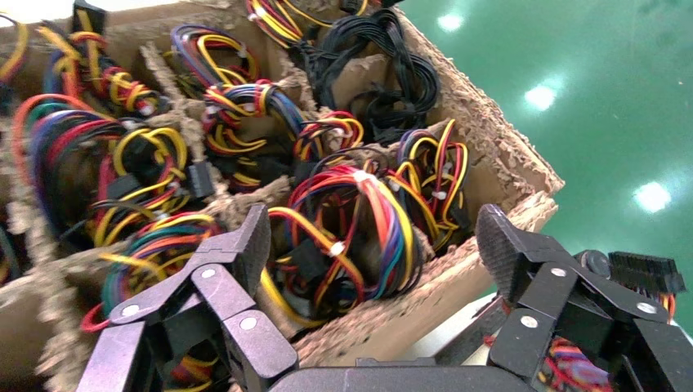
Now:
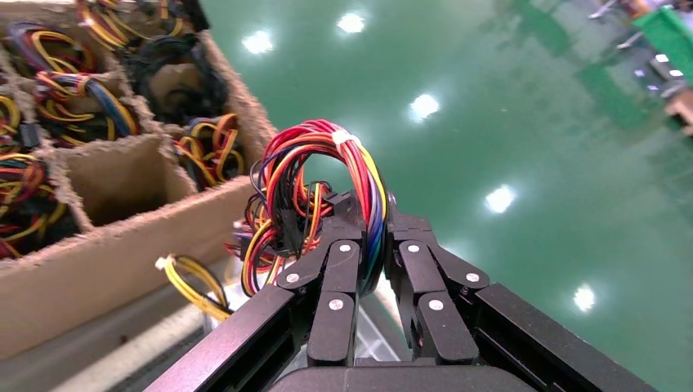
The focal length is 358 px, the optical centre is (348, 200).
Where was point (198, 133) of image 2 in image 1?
[415, 154]
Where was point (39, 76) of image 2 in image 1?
[210, 93]
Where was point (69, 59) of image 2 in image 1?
[236, 68]
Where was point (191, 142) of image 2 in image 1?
[410, 169]
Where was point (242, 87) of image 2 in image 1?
[461, 78]
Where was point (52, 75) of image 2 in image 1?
[224, 89]
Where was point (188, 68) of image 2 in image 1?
[376, 61]
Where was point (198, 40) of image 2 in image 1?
[391, 18]
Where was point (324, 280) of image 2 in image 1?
on the gripper
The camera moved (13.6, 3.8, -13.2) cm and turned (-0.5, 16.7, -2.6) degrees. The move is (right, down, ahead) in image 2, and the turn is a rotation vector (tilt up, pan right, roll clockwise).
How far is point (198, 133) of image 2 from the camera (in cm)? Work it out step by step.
Same point in image 1: (415, 154)
Lens distortion: small
With the camera's turn undone = (415, 154) rotated by (0.5, -16.7, 2.6) degrees = (312, 152)
Shift in x = 312 - 198 = 114 px
Pixels from centre = 312 - 348 = -36 px
Depth = (focal length * move right - pixels from centre * move ahead) / shift = (358 * 13.6 - (-36) * (-13.2)) / 114 = (4868.8 - 475.2) / 114 = 4393.6 / 114 = 38.5 cm
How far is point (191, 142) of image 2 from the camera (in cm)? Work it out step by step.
Same point in image 1: (410, 169)
Lens distortion: small
With the camera's turn undone = (410, 169) rotated by (0.5, -16.7, 2.6) degrees = (306, 167)
Shift in x = 306 - 191 = 115 px
Pixels from centre = 306 - 348 = -42 px
Depth = (focal length * move right - pixels from centre * move ahead) / shift = (358 * 13.6 - (-42) * (-13.2)) / 115 = (4868.8 - 554.4) / 115 = 4314.4 / 115 = 37.5 cm
